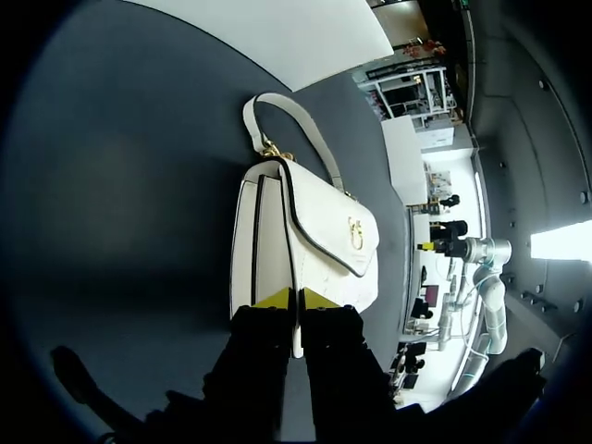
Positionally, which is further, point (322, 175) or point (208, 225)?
point (322, 175)

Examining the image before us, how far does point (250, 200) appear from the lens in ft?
0.502

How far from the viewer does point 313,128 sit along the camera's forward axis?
243 millimetres

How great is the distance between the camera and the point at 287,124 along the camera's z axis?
8.63 inches

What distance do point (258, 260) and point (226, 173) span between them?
7.7 cm

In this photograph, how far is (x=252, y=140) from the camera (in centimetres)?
17.1

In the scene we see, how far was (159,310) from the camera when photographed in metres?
0.097

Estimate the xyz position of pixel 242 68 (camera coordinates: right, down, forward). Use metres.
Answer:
(-0.059, -0.169, 0.163)

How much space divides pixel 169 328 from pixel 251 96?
0.735 feet

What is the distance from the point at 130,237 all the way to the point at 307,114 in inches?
9.22

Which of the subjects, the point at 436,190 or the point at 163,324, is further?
the point at 436,190

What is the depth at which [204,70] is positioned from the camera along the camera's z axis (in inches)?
5.04

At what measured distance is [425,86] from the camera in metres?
2.401

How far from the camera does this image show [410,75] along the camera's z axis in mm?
2017

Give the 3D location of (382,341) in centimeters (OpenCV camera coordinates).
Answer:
(29.3, 40.8, 52.2)

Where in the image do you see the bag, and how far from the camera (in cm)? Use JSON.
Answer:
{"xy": [314, 231], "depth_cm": 13.0}

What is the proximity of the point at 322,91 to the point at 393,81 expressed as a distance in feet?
10.763

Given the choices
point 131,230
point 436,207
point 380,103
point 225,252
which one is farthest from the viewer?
point 436,207
